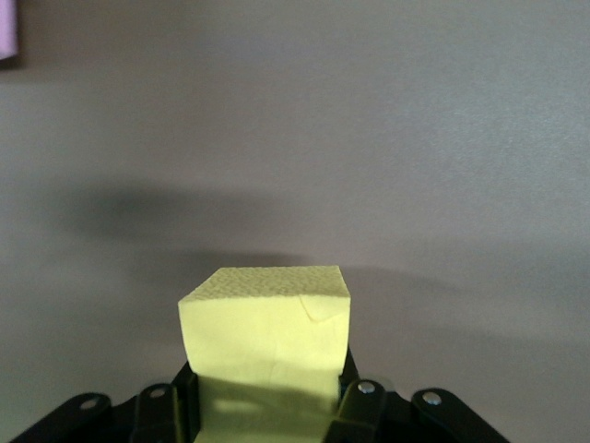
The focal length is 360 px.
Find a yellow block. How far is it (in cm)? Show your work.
Pixel: (265, 329)
Edges: (187, 356), (345, 354)
Size in pixels = √((345 - 187)² + (356 - 354)²) = 158 px
Physical size ≈ 5.5 cm
Depth = focal length · physical size / size in pixels = 360 · 5.5 / 158 = 12.5 cm
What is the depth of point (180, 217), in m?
0.238
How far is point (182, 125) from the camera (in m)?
0.228
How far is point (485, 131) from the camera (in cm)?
20.9
